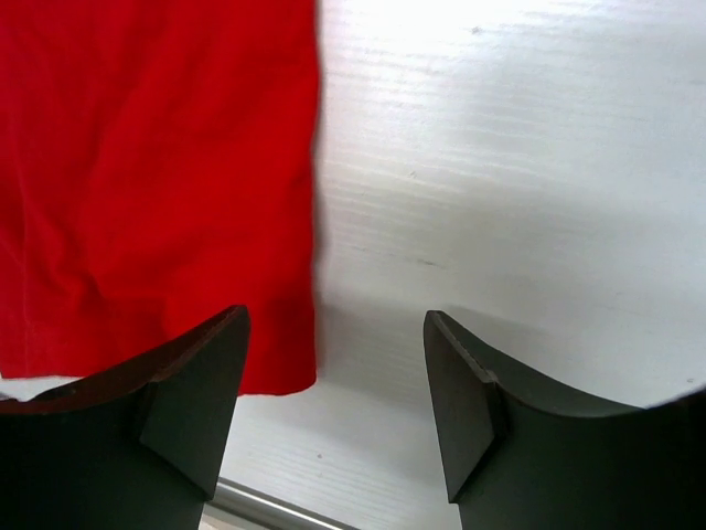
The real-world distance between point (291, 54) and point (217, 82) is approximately thirty-three millimetres.
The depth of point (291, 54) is one hundred fifty millimetres.
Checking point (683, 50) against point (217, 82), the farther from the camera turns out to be point (217, 82).
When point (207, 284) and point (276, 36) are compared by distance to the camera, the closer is point (276, 36).
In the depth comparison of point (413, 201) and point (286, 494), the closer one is point (413, 201).
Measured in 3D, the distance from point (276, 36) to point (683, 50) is one hundred twenty-six millimetres.
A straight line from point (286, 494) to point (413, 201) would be one hundred seventy-eight millimetres long.
